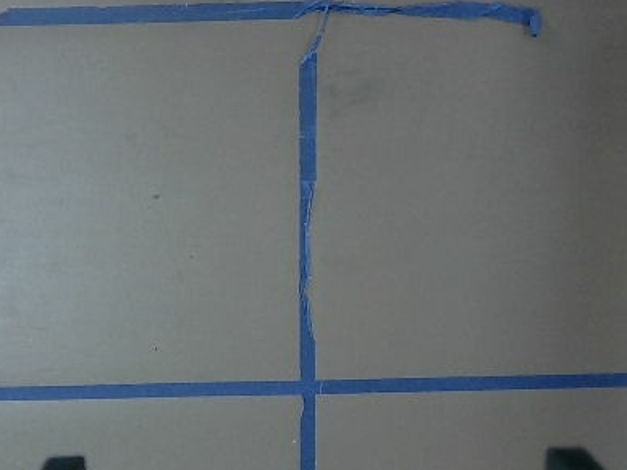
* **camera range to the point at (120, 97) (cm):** 43.9
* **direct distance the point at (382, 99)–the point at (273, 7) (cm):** 8.5
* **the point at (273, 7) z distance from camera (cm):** 43.2
